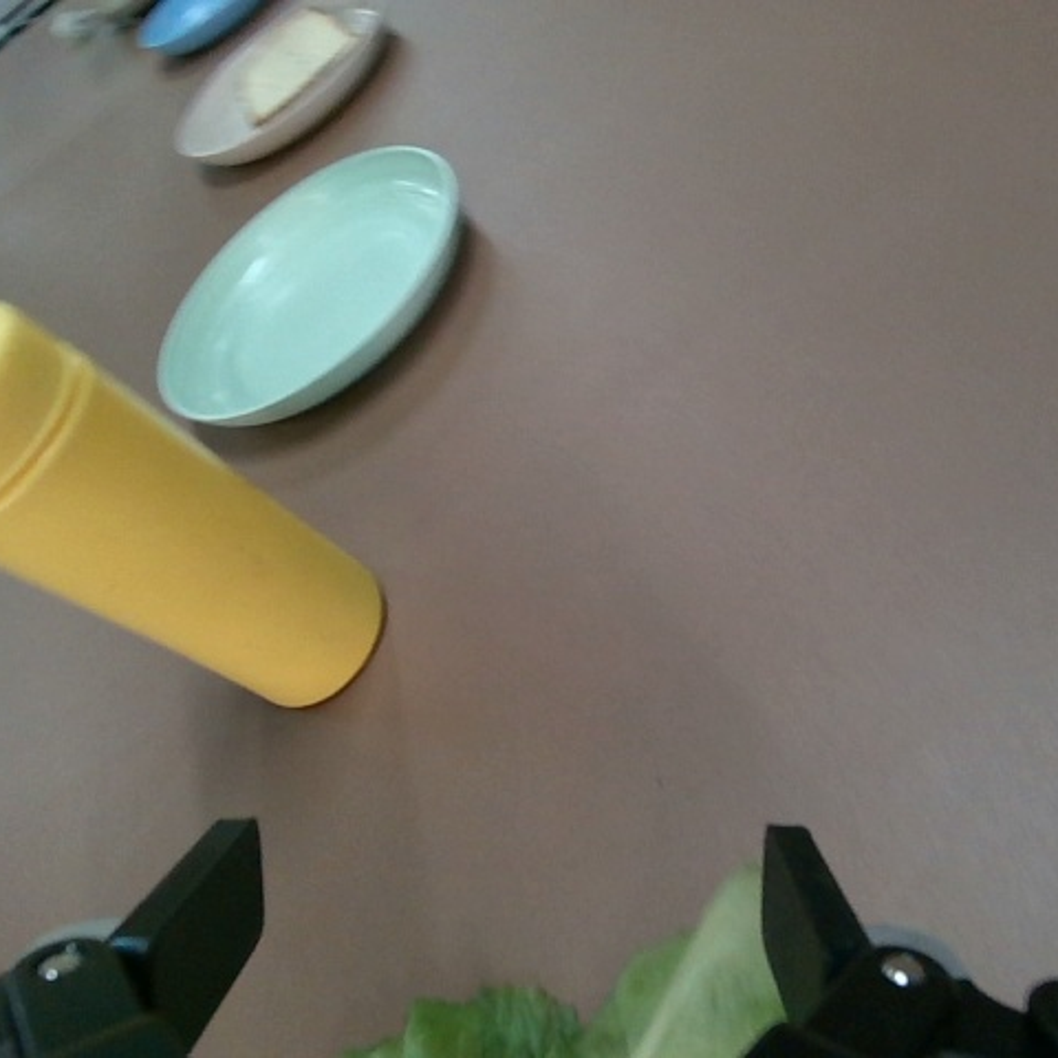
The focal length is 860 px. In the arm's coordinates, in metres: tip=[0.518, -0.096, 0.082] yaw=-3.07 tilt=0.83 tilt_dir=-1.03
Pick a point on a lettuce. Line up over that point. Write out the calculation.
Lettuce: pixel (706, 1001)
Where the gripper would land: (681, 916)
Offset right in the image ≈ 0.014 m
Offset up in the image ≈ -0.024 m
Image right, in the arm's axes = (cos(yaw), sin(yaw)) = (cos(-3.07), sin(-3.07)) = (-0.997, -0.072)
Image up, in the arm's axes = (-sin(yaw), cos(yaw)) = (0.072, -0.997)
Move = offset right × image right + offset up × image up = 0.014 × (-0.997, -0.072) + (-0.024) × (0.072, -0.997) = (-0.016, 0.023) m
New position = tip + move = (0.518, -0.096) + (-0.016, 0.023) = (0.502, -0.073) m
Length of the move = √((-0.016)² + 0.023²) = 0.028 m
Lined up before moving (within 0.02 m)? 0.028 ≥ 0.02, so no
